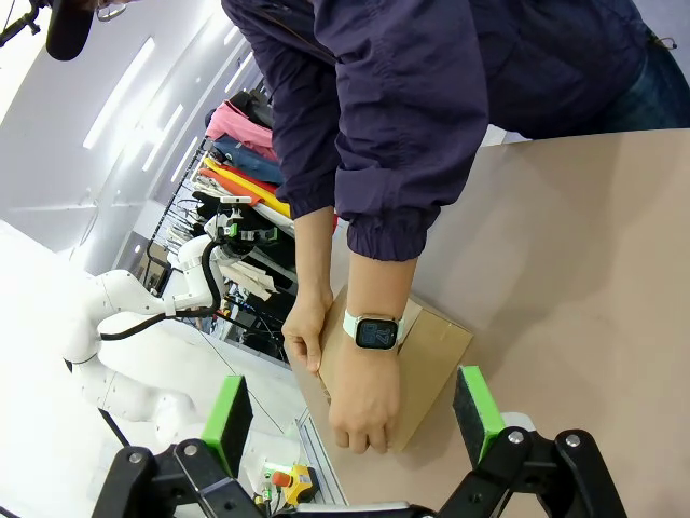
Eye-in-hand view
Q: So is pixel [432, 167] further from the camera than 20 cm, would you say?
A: yes
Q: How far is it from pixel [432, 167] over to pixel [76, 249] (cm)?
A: 471.0 cm
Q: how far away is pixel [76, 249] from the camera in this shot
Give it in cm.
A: 378.6 cm
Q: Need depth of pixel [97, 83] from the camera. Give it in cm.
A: 237.7 cm
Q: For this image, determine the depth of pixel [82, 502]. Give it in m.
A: 1.886 m
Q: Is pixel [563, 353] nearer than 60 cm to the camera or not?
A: yes
